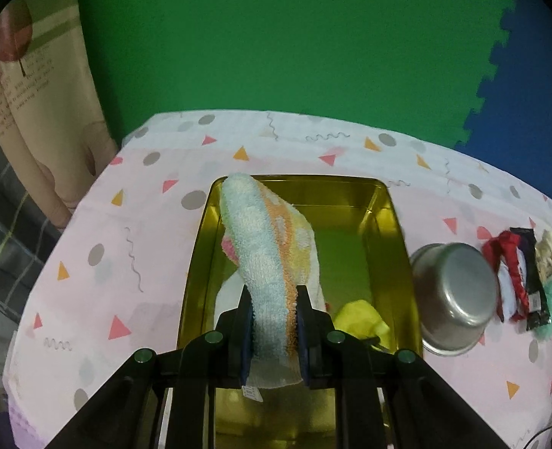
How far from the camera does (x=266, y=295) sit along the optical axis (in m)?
0.098

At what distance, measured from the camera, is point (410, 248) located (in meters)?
0.229

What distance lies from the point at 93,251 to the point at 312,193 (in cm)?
28.4

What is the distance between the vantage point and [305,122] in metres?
0.361

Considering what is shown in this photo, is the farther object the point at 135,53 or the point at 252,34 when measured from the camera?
the point at 135,53

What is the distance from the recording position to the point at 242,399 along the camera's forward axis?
15.3 cm

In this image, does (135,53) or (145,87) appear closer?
(135,53)

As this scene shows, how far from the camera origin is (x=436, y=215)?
250mm

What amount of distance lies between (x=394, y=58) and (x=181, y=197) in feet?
1.210

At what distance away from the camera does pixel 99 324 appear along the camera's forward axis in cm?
18.4

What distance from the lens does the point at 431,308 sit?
16.7 cm

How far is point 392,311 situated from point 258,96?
38.1cm

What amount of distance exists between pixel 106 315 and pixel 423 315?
320mm

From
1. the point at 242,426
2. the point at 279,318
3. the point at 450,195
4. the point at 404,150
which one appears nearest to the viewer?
the point at 279,318

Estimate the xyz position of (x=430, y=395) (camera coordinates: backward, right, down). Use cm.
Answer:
(-4.5, 4.7, 5.1)

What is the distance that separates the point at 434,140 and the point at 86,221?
591mm

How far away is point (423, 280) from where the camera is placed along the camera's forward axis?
186mm

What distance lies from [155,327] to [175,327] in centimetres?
2.1

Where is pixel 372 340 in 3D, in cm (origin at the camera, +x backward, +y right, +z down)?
(-14.8, 7.2, 8.5)

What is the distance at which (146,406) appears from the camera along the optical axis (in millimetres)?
44

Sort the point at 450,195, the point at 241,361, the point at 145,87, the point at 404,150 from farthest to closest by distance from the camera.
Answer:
the point at 145,87 > the point at 404,150 > the point at 450,195 > the point at 241,361

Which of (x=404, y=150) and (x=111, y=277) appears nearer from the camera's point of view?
(x=111, y=277)

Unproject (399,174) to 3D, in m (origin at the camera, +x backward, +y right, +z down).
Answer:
(-0.289, 0.170, -0.070)
